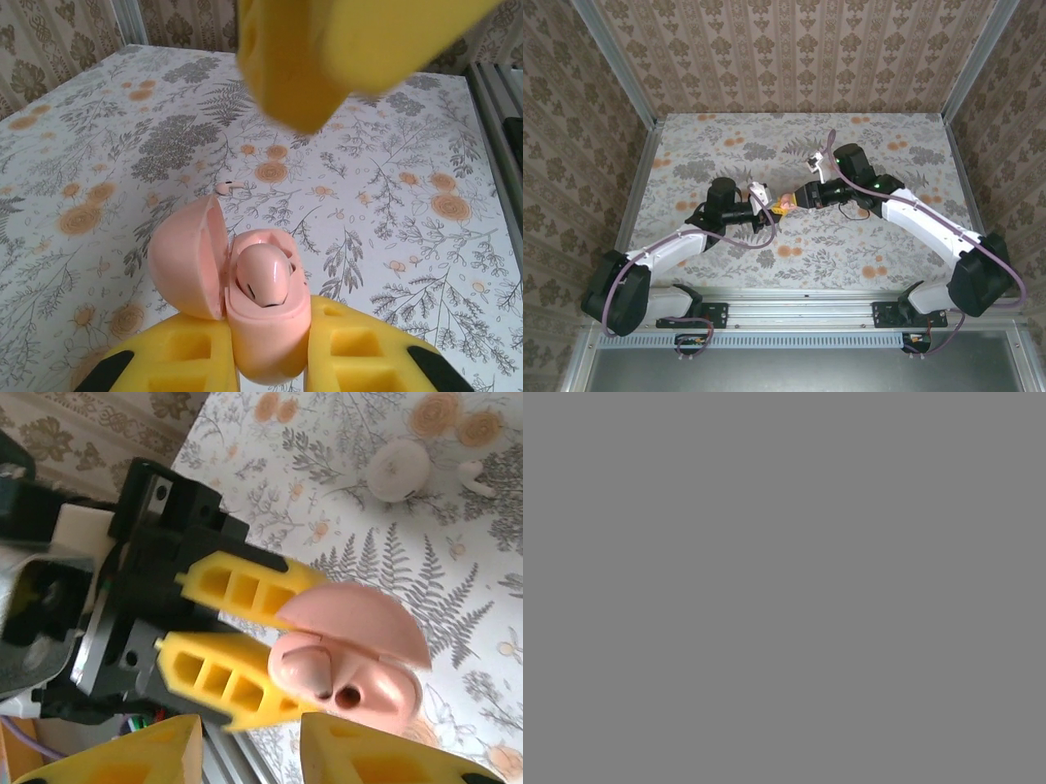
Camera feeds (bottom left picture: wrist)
From pixel (230, 406), how far is the empty socket @ (346, 694)? No need to be exact.
Answer:
19 inches
What's the distance to the empty socket @ (346, 694) from the camera position? No need to be exact.
Answer:
5 inches
dist pixel (139, 448) to pixel (342, 778)? No need to be exact.
Answer:
27 inches
I need to know: is pixel (230, 406) nearer the camera than pixel (443, 638) is? Answer yes or no.
Answer:
no
distance from pixel (175, 473) to pixel (265, 502)? No need to be exact.
Answer:
11 inches
What's the straight distance from pixel (103, 529) over to pixel (443, 638)? No need to be exact.
Answer:
9 inches
